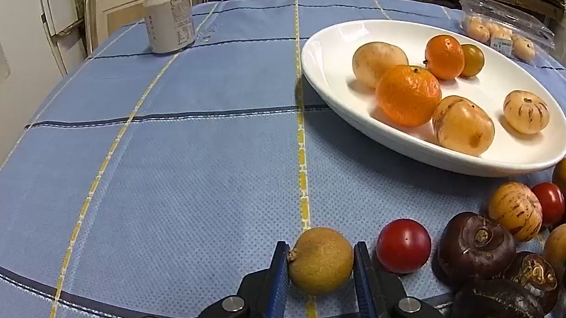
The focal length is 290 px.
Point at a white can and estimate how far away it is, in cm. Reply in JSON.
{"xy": [166, 3], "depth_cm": 26.2}
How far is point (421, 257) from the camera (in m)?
0.126
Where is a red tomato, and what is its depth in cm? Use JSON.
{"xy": [404, 243], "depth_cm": 12.7}
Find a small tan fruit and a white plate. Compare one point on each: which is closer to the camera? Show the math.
Small tan fruit: at (321, 256), depth ≈ 10.9 cm
White plate: at (329, 50), depth ≈ 25.6 cm
Comparison: 10.9 < 25.6
Closer: small tan fruit
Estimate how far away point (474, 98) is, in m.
0.251
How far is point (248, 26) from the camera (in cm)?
37.1
